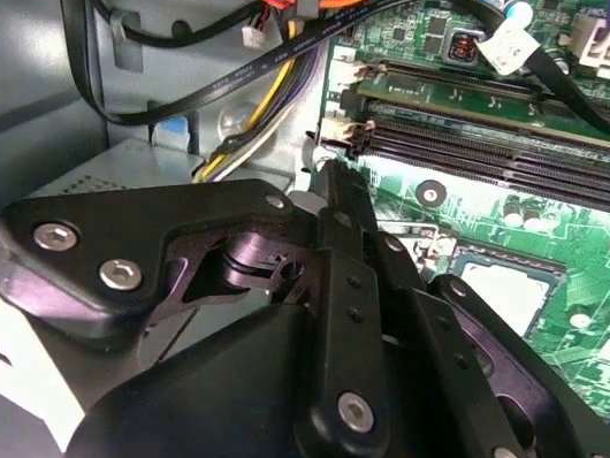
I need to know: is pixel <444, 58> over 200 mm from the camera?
no

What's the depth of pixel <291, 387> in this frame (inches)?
2.8 in

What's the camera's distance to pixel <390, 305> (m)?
0.106 m

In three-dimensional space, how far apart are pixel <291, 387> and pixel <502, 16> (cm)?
12.3 cm

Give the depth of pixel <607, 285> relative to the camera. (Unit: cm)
18.0 cm

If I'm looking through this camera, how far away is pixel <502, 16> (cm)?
13.3 cm

